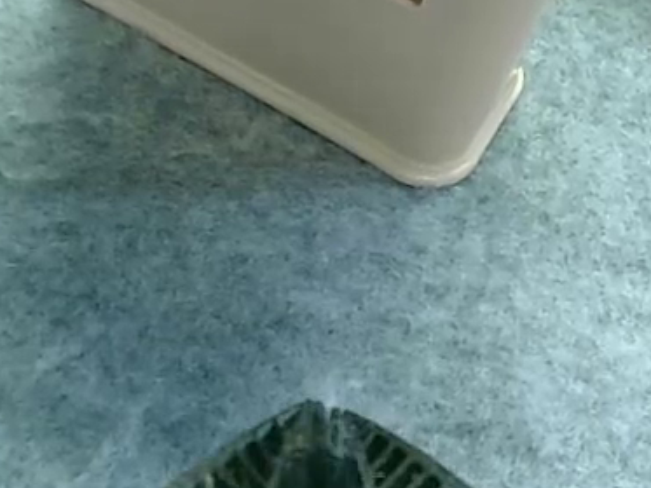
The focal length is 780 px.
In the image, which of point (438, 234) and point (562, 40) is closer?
point (438, 234)

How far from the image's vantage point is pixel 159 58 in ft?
0.790

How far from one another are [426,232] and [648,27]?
0.468 ft

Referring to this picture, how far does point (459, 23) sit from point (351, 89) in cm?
4.4

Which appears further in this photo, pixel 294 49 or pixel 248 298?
pixel 294 49

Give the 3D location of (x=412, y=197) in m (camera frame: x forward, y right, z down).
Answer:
(0.229, 0.025, -0.014)

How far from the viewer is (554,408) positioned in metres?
0.198

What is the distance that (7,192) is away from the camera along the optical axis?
205 mm

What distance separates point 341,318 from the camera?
20.1 cm

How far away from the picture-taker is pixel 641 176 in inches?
9.89

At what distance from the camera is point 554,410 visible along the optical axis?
7.79 inches

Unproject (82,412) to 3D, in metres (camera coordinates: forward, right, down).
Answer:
(0.177, -0.054, 0.037)

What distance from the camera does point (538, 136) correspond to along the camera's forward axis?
0.252 metres

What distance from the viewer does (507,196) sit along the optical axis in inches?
9.27

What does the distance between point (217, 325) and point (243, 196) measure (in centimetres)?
4.0

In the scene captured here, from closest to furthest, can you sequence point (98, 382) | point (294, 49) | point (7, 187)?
1. point (98, 382)
2. point (7, 187)
3. point (294, 49)

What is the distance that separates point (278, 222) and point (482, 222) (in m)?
0.060

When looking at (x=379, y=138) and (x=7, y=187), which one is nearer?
(x=7, y=187)

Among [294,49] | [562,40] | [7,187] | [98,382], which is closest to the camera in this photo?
[98,382]

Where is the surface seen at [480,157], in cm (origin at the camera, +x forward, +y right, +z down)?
(24.3, 4.8, -2.7)

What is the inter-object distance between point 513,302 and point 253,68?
0.103 m

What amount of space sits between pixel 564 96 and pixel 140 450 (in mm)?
180

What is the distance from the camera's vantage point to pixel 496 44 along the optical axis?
0.643 feet
